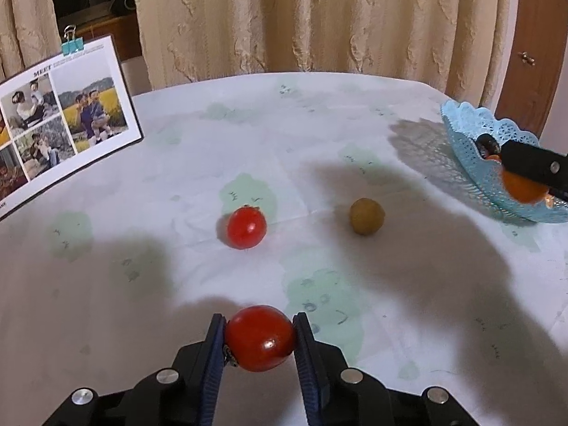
> Hey, quick question: would the red tomato near (260, 337) be too wide for the gripper if the fingers open to 1 cm?
yes
> Which direction, right or left, gets the small brown-green fruit near (366, 217) over to the red tomato near (260, 337)?
left
> With respect to the camera, is the red tomato near (260, 337) moved farther or closer when it's brought to the small brown-green fruit near (366, 217)?
farther
